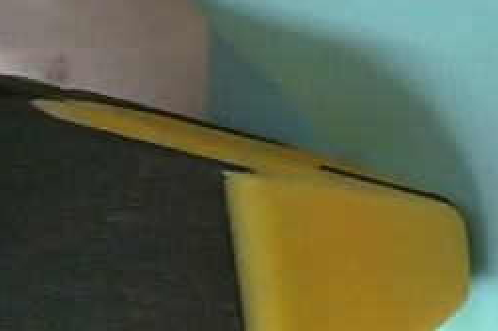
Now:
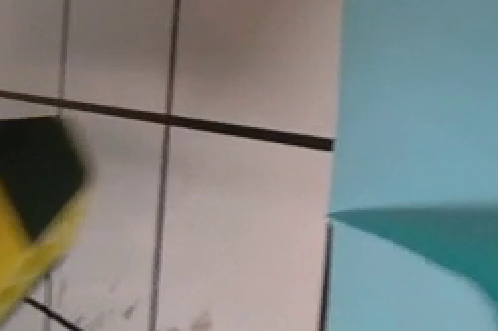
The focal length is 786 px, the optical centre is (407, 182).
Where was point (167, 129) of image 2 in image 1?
out of view
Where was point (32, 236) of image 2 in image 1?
out of view
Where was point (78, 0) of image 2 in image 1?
out of view
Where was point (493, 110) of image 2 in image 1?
out of view
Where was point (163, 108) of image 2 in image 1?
out of view
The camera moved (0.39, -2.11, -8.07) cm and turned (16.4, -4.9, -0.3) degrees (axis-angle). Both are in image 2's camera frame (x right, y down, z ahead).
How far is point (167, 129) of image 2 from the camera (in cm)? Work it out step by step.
Same point in image 1: out of view, so can't triangulate
Depth ≈ 29.8 cm
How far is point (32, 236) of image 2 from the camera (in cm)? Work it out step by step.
Same point in image 1: out of view, so can't triangulate
Depth ≈ 16.7 cm
